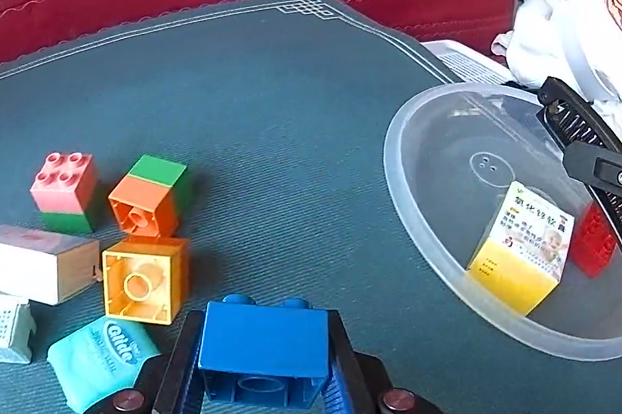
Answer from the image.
Question: As seen in the frame, should the blue brick located at (259,354) be carried up or down to reach the pink brick located at (67,178)?
1. down
2. up
Answer: 2.

Question: From the viewpoint of the camera, is the blue brick located at (259,354) to the right or left of the pink brick located at (67,178)?
1. right
2. left
Answer: 1.

Question: Is the blue brick located at (259,354) too wide to fit between gripper fingers that open to 0.07 m?
1. No
2. Yes
Answer: 1.

Question: Camera-relative depth: does the pink brick located at (67,178) move closer or farther to get to the blue brick located at (259,354)?
1. closer
2. farther
Answer: 1.

